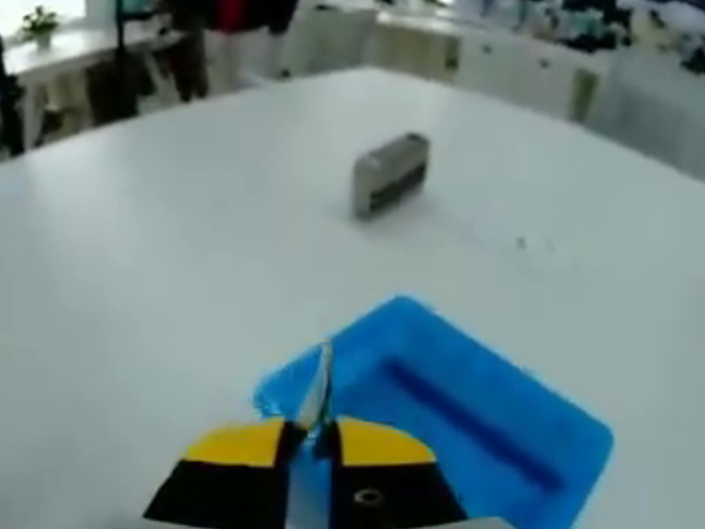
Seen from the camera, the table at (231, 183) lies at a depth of 49.8 cm.
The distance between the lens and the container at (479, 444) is 24.5 cm.
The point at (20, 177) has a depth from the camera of 48.1 cm.
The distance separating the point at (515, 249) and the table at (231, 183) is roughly 34.2 cm.
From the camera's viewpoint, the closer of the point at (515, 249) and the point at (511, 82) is the point at (515, 249).
